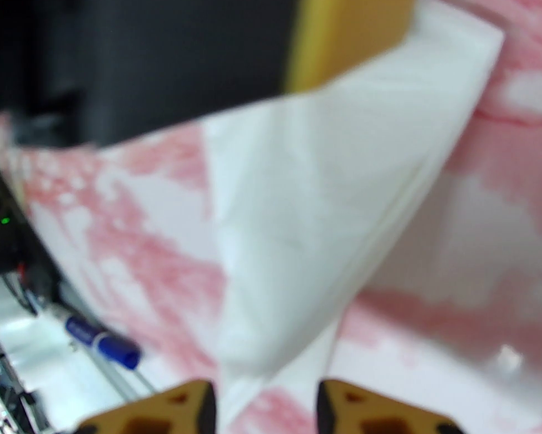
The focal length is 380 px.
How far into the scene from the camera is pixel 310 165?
11.6 cm

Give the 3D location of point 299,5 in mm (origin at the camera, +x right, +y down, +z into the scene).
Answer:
(4, -30, 46)

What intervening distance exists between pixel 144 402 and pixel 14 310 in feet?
1.65

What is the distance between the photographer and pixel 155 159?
0.16 meters

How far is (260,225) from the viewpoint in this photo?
134 millimetres

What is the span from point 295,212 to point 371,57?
68mm

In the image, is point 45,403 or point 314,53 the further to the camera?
point 45,403

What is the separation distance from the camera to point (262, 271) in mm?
137

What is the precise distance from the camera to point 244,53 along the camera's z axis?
0.05 meters

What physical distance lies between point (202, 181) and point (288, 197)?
0.137ft

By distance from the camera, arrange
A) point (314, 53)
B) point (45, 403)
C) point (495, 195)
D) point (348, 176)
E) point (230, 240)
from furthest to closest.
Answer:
1. point (45, 403)
2. point (230, 240)
3. point (348, 176)
4. point (495, 195)
5. point (314, 53)

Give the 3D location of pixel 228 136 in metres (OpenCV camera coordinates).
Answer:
(-0.016, -0.029, 0.134)

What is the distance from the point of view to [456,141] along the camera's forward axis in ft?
0.30

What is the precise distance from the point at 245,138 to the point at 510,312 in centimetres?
10.5

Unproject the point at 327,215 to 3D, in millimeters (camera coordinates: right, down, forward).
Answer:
(18, -1, 117)

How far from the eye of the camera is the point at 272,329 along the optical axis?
13.9cm

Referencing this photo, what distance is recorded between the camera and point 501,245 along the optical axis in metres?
0.09

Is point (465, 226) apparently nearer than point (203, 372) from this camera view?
Yes

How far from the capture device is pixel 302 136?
0.12 metres

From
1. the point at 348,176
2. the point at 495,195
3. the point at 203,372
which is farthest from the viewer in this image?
the point at 203,372

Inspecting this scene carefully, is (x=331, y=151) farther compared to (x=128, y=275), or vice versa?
(x=128, y=275)

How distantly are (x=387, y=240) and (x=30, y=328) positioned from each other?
462 millimetres

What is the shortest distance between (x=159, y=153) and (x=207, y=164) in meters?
0.03
